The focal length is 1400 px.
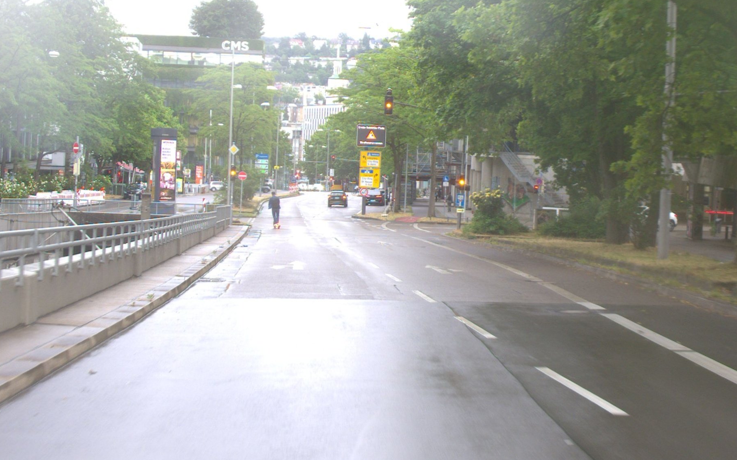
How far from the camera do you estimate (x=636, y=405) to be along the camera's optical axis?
11035 mm

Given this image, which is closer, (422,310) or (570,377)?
(570,377)

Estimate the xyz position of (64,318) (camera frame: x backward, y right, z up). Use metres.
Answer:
(-16.18, -3.51, -1.02)

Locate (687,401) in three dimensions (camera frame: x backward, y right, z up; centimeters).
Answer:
(-1134, 259, -138)

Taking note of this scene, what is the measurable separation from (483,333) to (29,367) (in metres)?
6.64

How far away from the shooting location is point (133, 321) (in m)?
16.3

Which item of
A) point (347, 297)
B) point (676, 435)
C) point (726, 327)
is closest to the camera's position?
point (676, 435)

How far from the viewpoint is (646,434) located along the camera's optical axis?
9451 mm

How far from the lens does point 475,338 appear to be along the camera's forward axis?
16.1 metres

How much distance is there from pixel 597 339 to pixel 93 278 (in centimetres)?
697

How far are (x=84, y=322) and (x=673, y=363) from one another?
21.3ft

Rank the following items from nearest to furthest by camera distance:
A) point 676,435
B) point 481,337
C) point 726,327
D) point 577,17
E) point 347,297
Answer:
1. point 676,435
2. point 481,337
3. point 726,327
4. point 347,297
5. point 577,17

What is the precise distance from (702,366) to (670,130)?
18.5m

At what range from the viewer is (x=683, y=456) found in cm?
870

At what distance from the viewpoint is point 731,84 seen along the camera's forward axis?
116ft

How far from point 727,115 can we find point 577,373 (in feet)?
62.8

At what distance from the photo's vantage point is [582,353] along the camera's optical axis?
586 inches

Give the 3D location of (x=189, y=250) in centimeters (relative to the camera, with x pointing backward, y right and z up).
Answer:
(-3474, -446, -50)

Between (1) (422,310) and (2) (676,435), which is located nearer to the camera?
(2) (676,435)

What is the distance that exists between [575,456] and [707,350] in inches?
275

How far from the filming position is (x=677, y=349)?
15.3 m

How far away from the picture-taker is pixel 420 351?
49.1ft

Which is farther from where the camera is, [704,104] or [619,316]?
[704,104]
